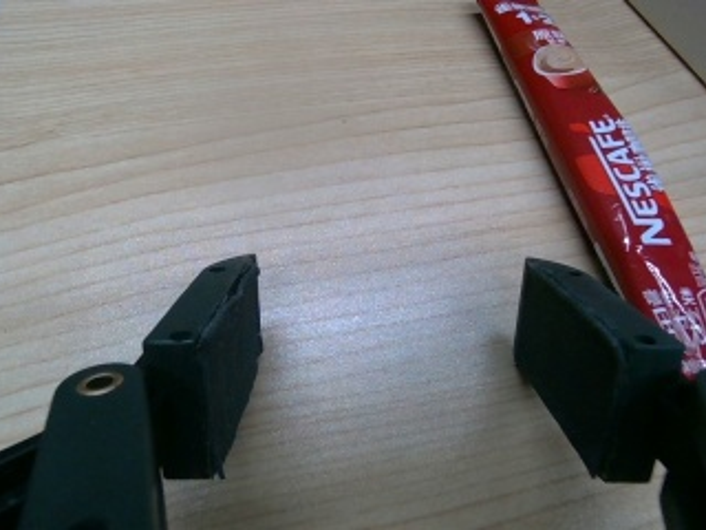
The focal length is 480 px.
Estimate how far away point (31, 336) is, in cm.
11.0
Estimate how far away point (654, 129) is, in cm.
14.5
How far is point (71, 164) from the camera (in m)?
0.135
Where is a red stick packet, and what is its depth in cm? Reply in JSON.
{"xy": [612, 182], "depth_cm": 11.7}
